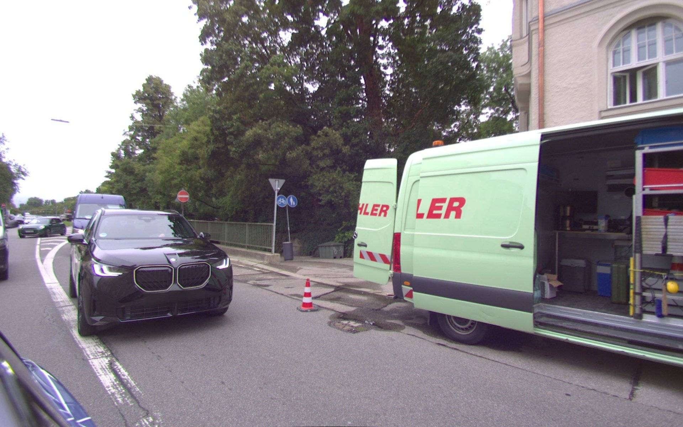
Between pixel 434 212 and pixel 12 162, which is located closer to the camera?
pixel 434 212

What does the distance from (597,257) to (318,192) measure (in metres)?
13.4

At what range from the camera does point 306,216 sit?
69.4 ft

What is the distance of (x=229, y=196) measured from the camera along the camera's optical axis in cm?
2464

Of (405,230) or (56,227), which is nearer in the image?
(405,230)

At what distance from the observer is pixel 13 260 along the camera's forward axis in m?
13.3

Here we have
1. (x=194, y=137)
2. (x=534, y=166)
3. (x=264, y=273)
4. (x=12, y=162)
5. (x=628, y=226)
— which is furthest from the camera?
(x=12, y=162)

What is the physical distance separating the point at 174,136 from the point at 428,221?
37.1 meters

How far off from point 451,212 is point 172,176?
25955mm

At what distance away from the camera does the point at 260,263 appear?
1199 cm

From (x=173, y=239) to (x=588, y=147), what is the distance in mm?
6786

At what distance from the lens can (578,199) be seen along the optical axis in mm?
5019

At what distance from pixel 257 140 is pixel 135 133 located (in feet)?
135

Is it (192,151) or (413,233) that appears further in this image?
(192,151)

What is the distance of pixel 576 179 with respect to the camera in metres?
5.11

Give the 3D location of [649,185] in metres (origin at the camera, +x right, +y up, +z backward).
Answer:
(3.30, 0.27, -3.74)

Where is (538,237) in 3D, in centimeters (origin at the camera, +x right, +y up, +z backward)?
(214, -26, -376)

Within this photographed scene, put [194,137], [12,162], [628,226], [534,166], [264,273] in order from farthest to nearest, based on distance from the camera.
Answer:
[12,162], [194,137], [264,273], [628,226], [534,166]

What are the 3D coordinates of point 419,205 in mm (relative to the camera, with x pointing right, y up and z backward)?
(1188, 93, -5035)

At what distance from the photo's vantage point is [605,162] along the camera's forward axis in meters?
4.86

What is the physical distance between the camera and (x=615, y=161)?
4.75 meters

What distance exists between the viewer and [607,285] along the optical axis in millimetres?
4851

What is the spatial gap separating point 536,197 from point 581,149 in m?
1.94
